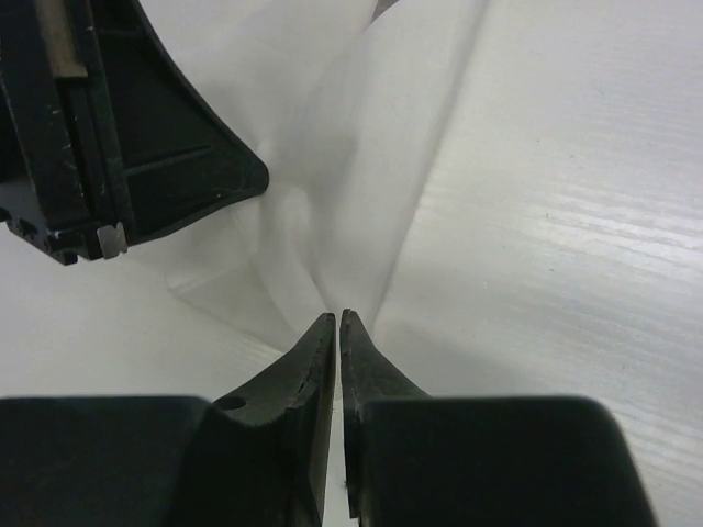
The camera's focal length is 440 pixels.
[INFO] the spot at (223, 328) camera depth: 21.4 centimetres
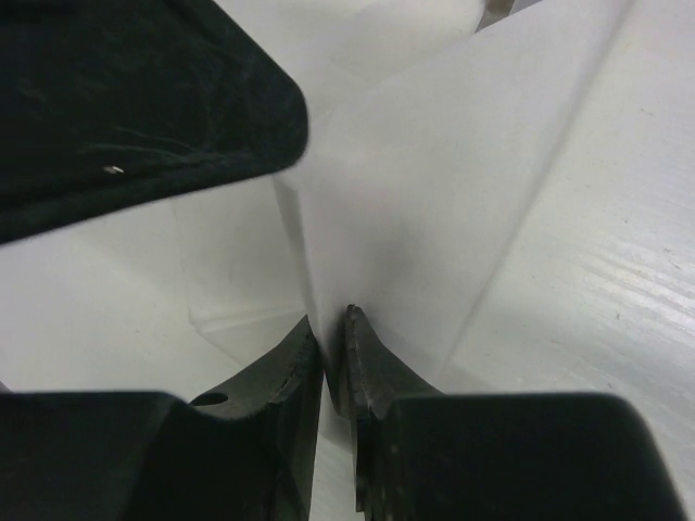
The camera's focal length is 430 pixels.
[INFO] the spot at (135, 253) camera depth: 21.1 centimetres
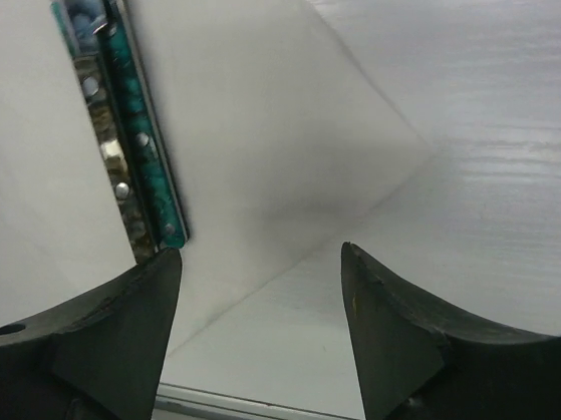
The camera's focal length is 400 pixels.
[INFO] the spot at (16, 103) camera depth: 19.1 centimetres
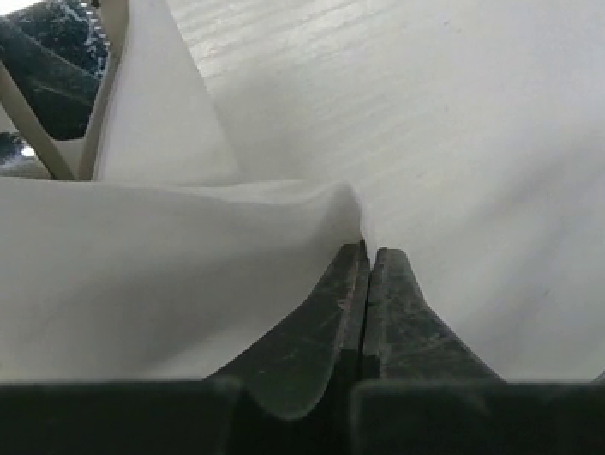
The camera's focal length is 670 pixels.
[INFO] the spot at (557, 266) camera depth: 26.3 centimetres
